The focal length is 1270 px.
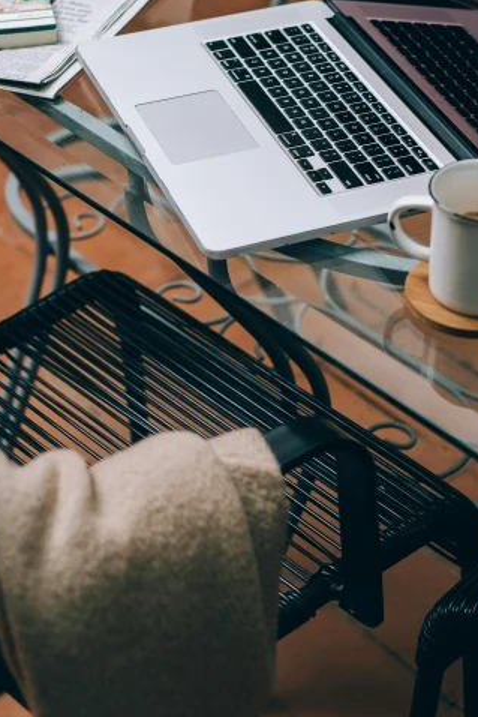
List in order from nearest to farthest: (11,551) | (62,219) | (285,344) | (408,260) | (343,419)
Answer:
1. (11,551)
2. (408,260)
3. (343,419)
4. (285,344)
5. (62,219)

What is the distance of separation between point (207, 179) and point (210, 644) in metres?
0.47

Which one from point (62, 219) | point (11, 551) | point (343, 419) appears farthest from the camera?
point (62, 219)

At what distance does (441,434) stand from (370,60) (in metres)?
0.54

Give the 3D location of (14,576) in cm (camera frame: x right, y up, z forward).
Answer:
(-17, -16, 96)

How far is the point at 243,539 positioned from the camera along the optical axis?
106cm

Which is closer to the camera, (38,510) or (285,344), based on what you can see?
(38,510)

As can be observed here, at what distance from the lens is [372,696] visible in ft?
5.66

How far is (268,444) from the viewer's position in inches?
44.5

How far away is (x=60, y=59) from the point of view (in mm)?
1481

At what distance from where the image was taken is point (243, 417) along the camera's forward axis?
1.44 m

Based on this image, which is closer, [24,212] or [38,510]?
[38,510]

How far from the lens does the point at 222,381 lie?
4.89 ft

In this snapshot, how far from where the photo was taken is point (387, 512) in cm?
134

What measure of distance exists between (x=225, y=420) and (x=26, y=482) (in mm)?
473

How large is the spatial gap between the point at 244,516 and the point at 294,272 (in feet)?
0.92

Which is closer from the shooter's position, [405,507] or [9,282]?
[405,507]

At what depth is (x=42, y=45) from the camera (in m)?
1.51

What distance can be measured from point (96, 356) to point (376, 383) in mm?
472

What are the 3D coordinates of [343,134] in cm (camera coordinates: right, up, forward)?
(11, 24, 134)

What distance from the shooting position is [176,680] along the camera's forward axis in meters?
1.06

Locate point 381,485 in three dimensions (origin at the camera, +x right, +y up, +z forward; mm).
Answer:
(153, -136, 1379)

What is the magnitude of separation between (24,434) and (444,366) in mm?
516
